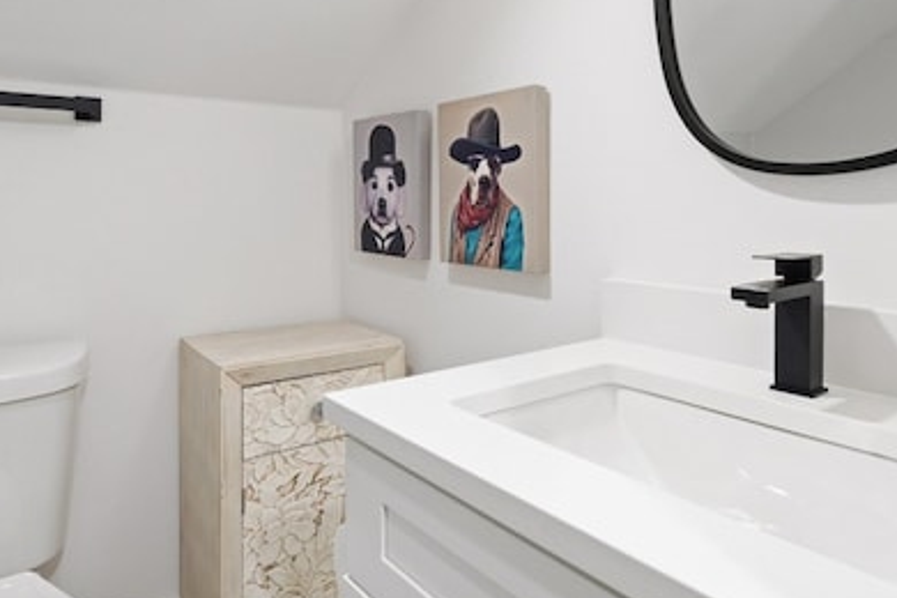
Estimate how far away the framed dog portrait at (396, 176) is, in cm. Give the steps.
Edges: (394, 112), (394, 257)
True span ≈ 34.2 cm
Span in pixels = 257 − 112 = 145 px
Focal length ≈ 620 px
Depth = focal length × true span / span in pixels = 620 × 34.2 / 145 = 146.2 cm
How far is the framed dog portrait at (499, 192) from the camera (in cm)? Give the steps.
Edges: (494, 93), (492, 270)
True span ≈ 34.1 cm
Span in pixels = √((494 − 492)² + (270 − 93)²) = 177 px
Depth = focal length × true span / span in pixels = 620 × 34.1 / 177 = 119.4 cm
